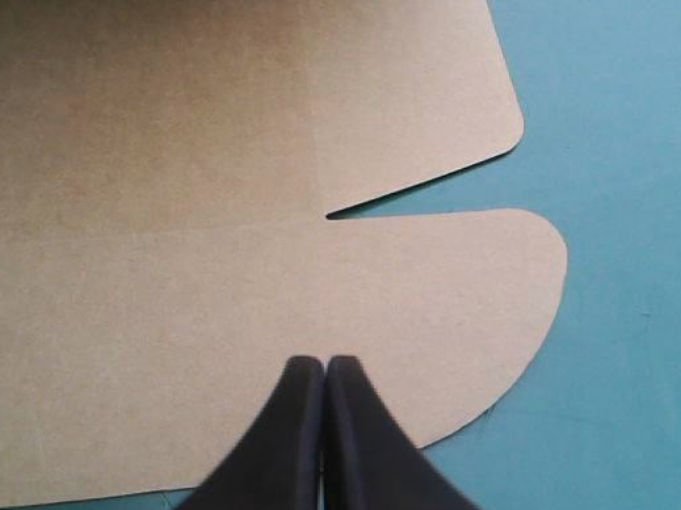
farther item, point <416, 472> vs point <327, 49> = point <327, 49>
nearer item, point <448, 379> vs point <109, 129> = point <448, 379>
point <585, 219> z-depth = 285 millimeters
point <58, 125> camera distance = 285 millimeters
